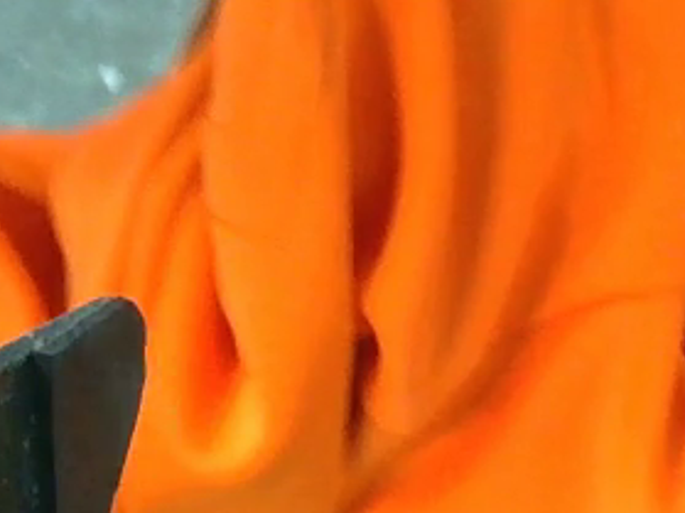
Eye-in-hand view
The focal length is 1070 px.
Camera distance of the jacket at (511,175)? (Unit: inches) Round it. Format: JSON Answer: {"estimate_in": 13}
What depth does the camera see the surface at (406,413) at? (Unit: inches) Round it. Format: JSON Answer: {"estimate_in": 13}
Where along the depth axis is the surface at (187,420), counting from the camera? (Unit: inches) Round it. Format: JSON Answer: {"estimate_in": 12}
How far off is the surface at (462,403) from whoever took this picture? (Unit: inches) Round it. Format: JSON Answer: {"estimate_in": 13}
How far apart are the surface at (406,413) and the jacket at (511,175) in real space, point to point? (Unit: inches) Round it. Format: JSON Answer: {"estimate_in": 3}
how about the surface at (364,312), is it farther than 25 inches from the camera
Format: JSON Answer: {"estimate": false}
